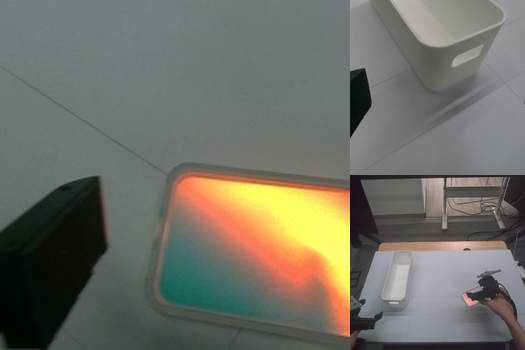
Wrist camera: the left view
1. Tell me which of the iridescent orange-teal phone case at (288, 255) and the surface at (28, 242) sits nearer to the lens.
the surface at (28, 242)
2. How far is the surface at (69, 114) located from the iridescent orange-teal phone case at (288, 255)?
about 15.6cm
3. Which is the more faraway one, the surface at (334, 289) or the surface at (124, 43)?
the surface at (124, 43)
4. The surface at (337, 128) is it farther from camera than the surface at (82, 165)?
no
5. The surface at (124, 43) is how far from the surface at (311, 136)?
about 13.9cm
